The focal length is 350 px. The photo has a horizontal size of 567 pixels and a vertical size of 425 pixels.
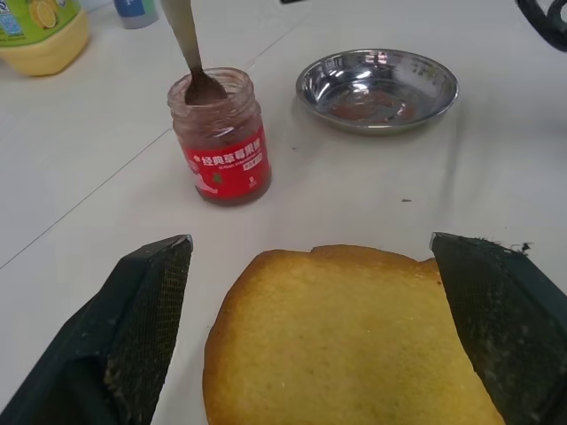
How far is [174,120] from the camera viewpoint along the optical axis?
0.219m

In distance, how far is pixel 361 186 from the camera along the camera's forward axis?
26.2 centimetres

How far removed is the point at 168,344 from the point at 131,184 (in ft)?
0.776

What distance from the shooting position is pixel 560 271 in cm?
20.1

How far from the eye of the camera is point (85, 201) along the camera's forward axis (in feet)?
0.924

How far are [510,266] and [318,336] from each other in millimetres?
106

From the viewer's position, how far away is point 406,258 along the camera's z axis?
188mm

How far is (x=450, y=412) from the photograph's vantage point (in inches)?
5.18

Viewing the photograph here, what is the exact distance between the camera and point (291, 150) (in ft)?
0.986

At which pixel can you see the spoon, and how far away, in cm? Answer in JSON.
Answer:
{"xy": [190, 54], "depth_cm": 19.0}

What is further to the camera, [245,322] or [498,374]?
[245,322]

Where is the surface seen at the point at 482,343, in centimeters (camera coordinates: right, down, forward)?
(4.4, 2.8, 7.7)

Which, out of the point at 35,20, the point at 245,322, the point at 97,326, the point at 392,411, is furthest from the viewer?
the point at 35,20

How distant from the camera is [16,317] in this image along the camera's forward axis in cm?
21.2

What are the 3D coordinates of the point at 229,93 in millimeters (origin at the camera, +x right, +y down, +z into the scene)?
(-33, -77, 218)

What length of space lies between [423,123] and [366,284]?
165 millimetres

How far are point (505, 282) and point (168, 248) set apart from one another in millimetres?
75

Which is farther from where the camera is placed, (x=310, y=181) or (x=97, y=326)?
(x=310, y=181)
